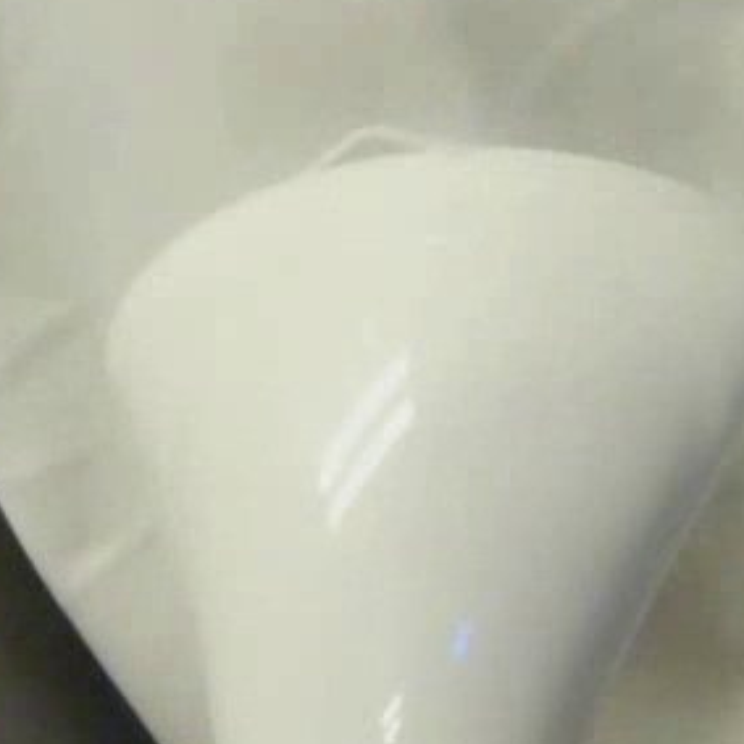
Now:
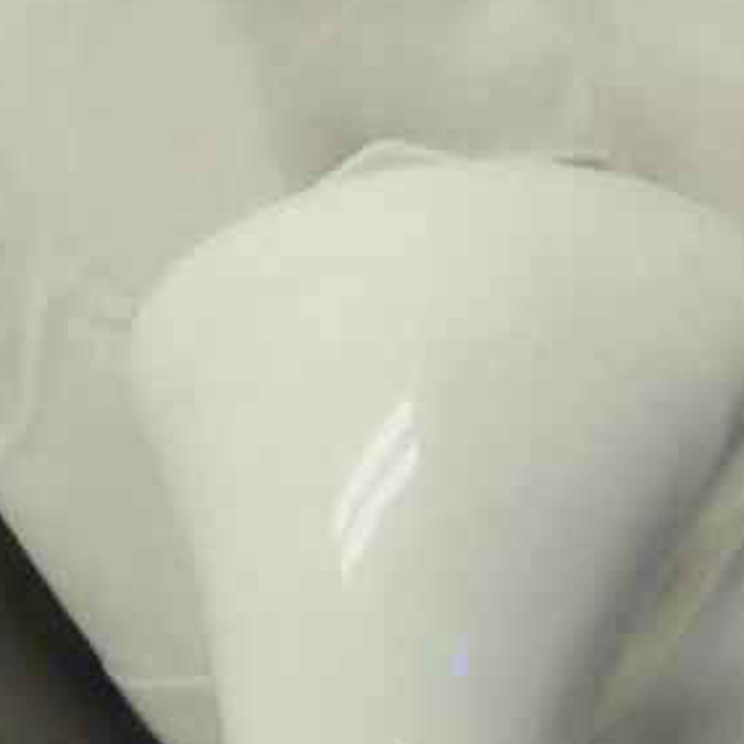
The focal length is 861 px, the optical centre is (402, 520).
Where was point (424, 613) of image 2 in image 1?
moved
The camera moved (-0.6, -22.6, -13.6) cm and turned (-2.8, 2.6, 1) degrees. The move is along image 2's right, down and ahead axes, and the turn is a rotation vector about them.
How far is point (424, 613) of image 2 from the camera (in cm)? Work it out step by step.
In image 1: it moved, so can't triangulate
Depth by eye ~ 10.2 cm
